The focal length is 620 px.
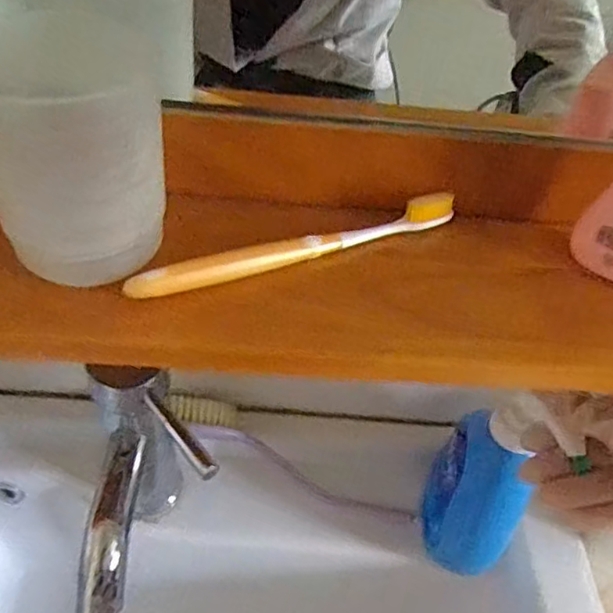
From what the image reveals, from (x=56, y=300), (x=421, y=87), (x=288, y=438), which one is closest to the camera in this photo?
(x=56, y=300)

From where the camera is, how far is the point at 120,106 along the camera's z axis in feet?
0.817

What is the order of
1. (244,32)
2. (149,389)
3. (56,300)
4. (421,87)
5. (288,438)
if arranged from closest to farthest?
(56,300)
(149,389)
(288,438)
(244,32)
(421,87)

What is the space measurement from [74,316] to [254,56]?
0.563 m

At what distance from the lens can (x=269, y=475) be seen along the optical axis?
1.798 ft

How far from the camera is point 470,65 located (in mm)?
808

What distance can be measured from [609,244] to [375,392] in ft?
0.877

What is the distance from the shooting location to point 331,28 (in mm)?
732

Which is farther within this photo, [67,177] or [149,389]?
[149,389]

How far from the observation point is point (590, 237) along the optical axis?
1.087 feet

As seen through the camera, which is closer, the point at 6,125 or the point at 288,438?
the point at 6,125

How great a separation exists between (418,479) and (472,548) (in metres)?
0.089

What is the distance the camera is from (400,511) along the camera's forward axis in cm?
55.4

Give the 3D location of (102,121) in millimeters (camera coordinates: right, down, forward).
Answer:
(-80, -72, 243)

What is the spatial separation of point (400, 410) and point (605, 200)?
0.915ft

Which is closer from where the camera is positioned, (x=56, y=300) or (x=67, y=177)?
(x=67, y=177)

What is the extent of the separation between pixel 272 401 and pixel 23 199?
0.315 m

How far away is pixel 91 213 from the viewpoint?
267 mm

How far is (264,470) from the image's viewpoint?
54.6 centimetres

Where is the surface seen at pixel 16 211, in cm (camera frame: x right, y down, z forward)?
(-12.8, -4.2, 27.4)

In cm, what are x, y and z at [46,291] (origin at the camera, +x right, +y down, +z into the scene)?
(-12.2, -0.7, 29.0)

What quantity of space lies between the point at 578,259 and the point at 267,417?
0.981 feet

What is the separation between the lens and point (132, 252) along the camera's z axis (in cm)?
28.9
